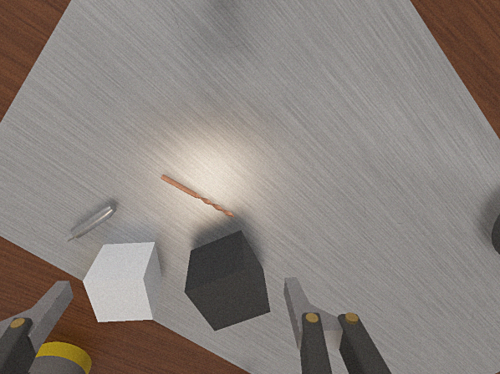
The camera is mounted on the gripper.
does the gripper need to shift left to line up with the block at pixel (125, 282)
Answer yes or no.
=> yes
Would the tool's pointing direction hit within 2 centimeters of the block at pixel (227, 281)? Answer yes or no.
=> no
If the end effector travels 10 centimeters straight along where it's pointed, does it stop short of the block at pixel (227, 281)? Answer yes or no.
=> no
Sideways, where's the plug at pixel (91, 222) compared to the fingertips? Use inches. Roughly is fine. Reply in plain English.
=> With respect to the gripper tips, the lateral displacement of the plug at pixel (91, 222) is 3 inches left.
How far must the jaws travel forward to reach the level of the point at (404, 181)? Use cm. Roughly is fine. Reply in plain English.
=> The forward offset of the point at (404, 181) from the gripper's fingertips along the approach axis is 10 centimeters.
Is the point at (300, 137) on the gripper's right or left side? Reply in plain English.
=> With the gripper as reference, the point at (300, 137) sits to the right.
